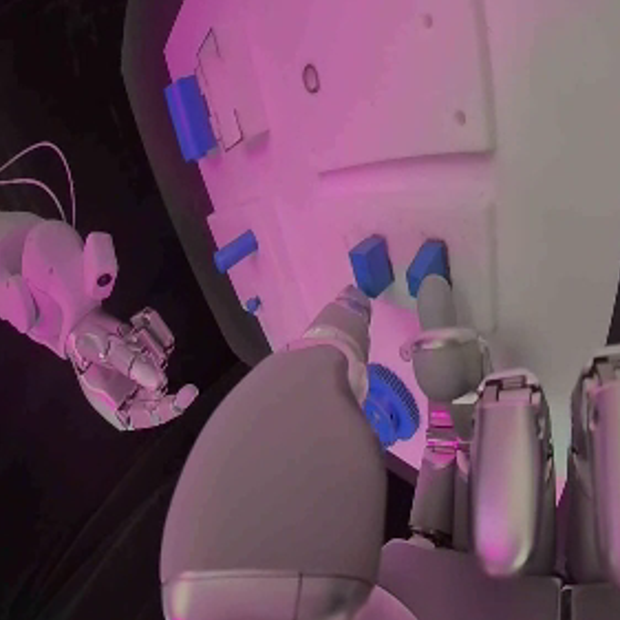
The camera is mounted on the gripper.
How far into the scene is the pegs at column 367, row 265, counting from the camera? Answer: 15 centimetres.
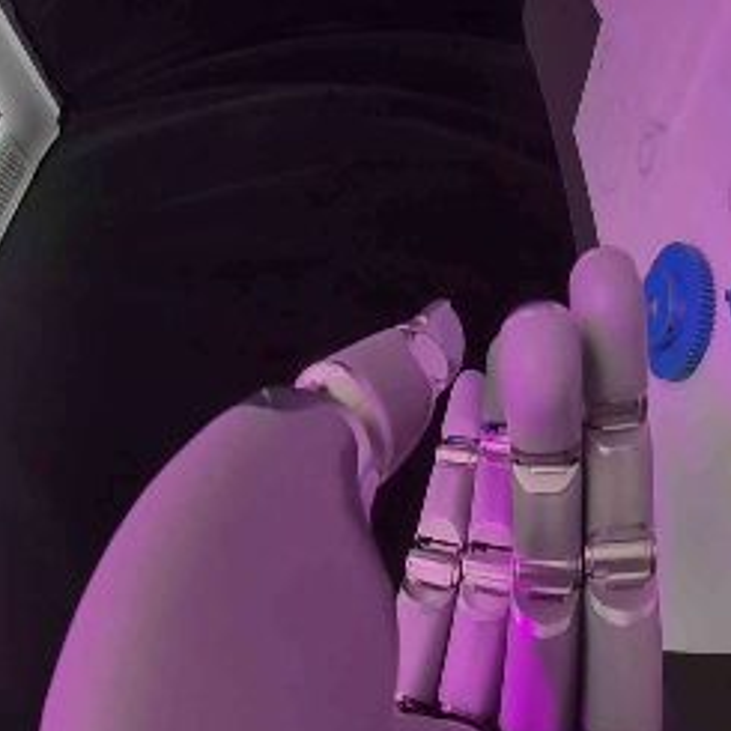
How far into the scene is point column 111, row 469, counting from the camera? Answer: 66 centimetres.
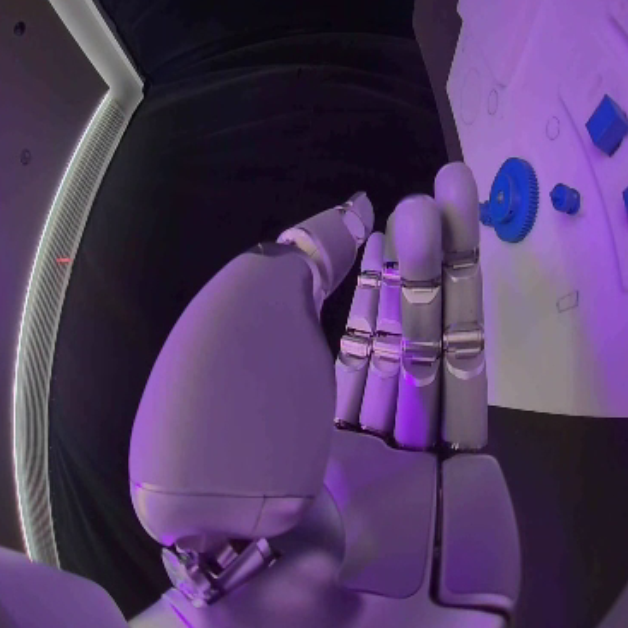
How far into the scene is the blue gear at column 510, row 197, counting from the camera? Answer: 14 centimetres.
